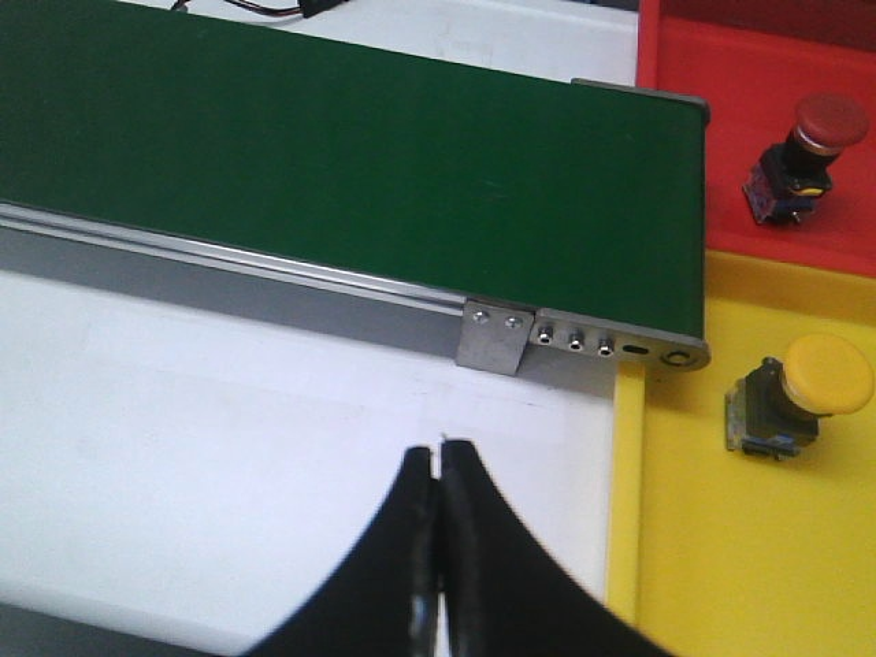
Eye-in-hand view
Seen from the wrist camera, if a straight sideways move brings the gripper against the red button near (831,119), which side of the red button near (831,119), right or left, stays untouched?
(A) right (B) left
Answer:
(A)
In the unaltered camera image, is the red button near (831,119) to the right or left of the gripper?
(A) left (B) right
Answer:
(B)
